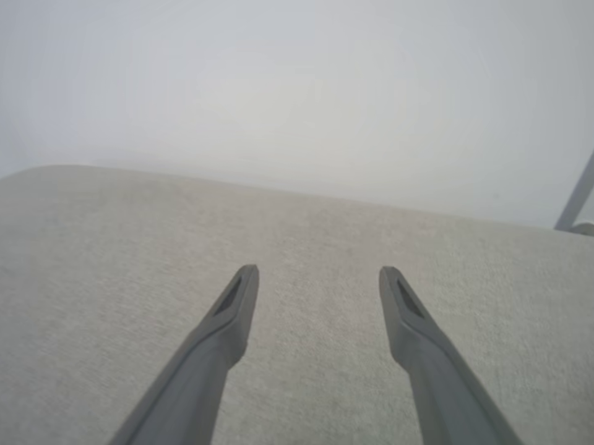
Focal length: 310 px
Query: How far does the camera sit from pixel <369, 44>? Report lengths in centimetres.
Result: Around 43.4 centimetres.
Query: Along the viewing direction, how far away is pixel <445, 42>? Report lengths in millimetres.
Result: Around 399 millimetres.
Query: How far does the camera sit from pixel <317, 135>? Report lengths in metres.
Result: Around 0.532 metres.
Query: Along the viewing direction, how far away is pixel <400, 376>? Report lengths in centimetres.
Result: Around 18.3 centimetres.
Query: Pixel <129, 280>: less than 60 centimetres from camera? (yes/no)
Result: Yes.
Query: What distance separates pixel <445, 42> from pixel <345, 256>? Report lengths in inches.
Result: Around 12.8 inches.
